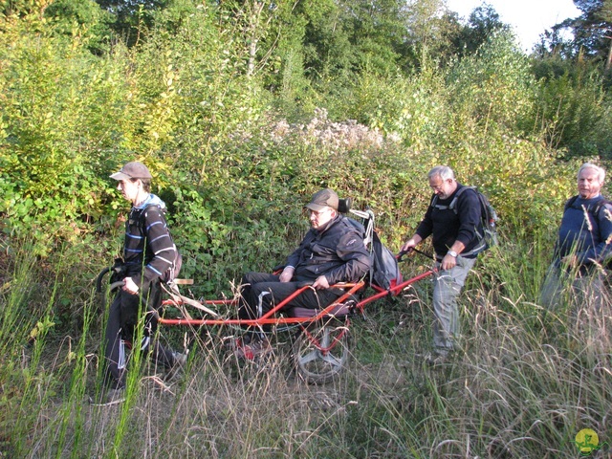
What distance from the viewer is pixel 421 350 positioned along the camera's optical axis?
420 centimetres

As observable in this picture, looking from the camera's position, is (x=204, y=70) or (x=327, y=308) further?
(x=204, y=70)

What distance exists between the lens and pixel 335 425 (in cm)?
354

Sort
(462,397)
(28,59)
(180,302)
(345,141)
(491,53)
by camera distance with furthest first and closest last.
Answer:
(491,53)
(345,141)
(28,59)
(180,302)
(462,397)

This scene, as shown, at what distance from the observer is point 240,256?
6402 mm

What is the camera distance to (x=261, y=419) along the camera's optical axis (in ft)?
11.2

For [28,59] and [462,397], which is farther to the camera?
[28,59]

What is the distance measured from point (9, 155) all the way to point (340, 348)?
4086mm

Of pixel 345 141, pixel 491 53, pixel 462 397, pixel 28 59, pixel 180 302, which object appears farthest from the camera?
pixel 491 53

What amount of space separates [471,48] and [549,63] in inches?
594

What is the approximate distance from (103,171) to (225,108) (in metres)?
1.61

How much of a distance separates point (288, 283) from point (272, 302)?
0.23m

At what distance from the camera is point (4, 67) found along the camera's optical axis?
7.08 m

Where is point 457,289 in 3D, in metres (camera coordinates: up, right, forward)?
(-0.52, 1.31, 5.04)

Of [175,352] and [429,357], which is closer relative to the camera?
[429,357]

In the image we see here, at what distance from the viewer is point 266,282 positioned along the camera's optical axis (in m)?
5.09

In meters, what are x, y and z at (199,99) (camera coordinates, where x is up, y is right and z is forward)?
(1.58, -1.30, 7.10)

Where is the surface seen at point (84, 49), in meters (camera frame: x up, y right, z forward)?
(3.89, -4.77, 12.57)

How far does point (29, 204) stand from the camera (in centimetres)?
624

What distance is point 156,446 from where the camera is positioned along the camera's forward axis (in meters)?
3.07

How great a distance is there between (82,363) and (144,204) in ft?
6.31

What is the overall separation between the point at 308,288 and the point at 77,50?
179 inches

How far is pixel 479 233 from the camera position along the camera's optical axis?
508 centimetres
